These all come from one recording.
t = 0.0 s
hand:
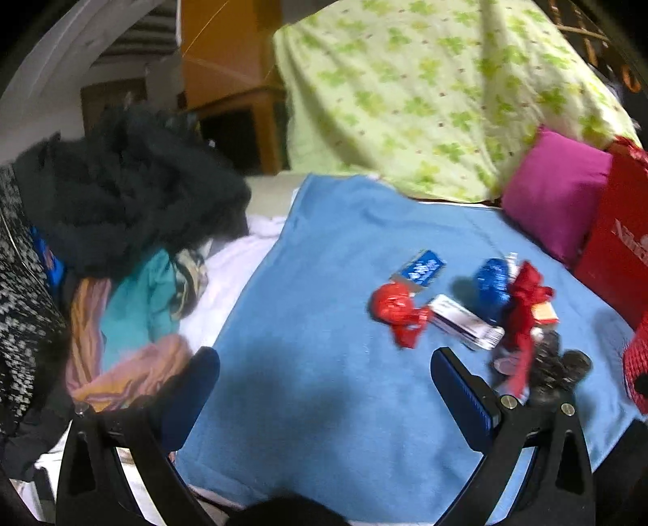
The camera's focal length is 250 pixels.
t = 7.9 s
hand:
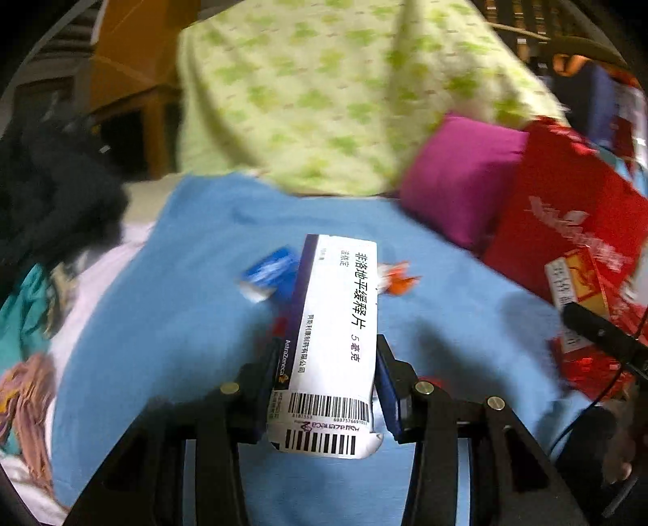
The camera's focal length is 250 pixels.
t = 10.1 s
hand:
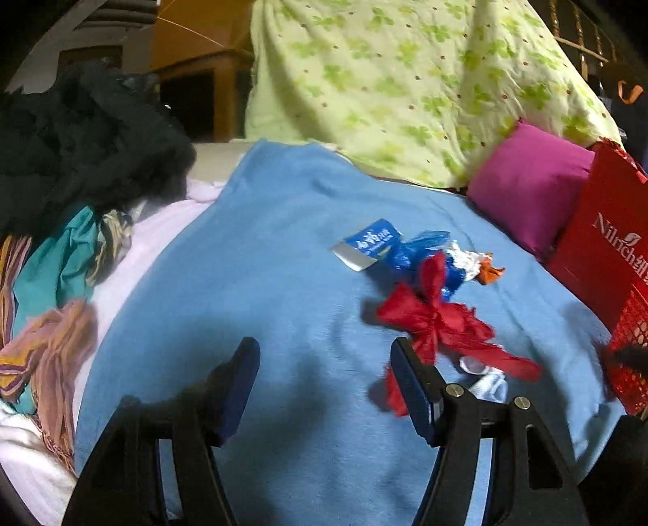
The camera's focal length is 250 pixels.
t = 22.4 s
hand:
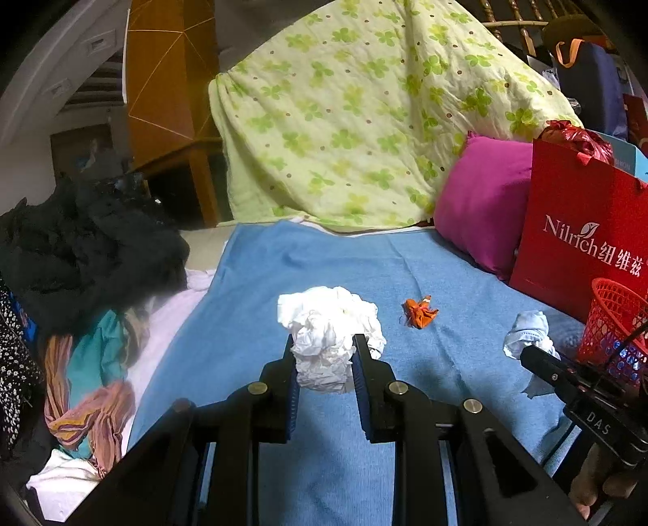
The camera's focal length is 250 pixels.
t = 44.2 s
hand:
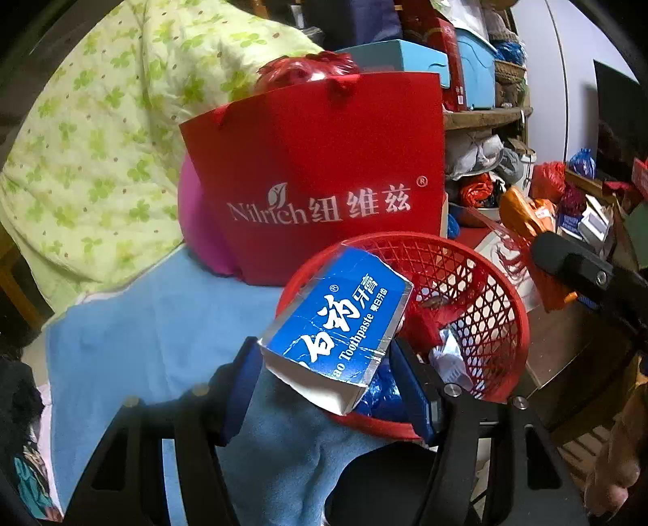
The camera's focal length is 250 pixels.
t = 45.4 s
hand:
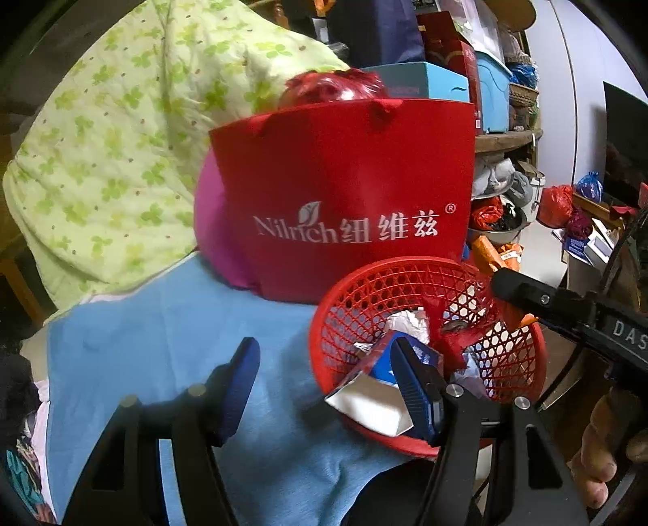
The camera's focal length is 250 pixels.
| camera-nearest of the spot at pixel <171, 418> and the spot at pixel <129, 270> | The spot at pixel <171, 418> |
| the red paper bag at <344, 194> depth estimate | 257 mm |
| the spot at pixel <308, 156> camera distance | 232 mm |
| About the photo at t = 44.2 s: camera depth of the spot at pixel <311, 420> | 257 mm |
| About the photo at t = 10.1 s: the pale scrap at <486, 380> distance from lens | 178 mm |
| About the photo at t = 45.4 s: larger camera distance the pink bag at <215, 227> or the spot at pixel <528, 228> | The spot at pixel <528, 228> |
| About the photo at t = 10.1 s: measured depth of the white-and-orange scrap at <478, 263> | 308 mm |
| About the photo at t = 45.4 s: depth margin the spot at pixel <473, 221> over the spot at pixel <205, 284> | 466 mm |
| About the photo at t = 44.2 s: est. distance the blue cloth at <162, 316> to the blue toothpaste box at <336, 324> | 503 mm |
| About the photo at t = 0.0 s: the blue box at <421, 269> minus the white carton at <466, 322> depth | 89 mm |
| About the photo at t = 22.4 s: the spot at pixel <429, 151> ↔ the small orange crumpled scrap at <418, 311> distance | 735 mm |
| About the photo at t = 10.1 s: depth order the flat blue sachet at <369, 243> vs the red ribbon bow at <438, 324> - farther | The flat blue sachet |
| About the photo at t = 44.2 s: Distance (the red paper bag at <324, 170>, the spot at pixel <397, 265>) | 151 mm |
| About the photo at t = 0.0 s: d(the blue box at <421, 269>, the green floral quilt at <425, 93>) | 847 mm |
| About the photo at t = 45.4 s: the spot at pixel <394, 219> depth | 275 mm |
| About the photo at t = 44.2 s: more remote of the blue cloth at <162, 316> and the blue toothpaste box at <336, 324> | The blue cloth |
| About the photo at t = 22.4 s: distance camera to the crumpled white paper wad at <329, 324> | 103 mm |
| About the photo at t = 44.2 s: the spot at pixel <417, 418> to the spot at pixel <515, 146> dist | 1864 mm |
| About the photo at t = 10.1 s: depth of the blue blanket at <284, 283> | 301 mm |
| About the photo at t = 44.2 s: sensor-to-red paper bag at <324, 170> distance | 247 mm |
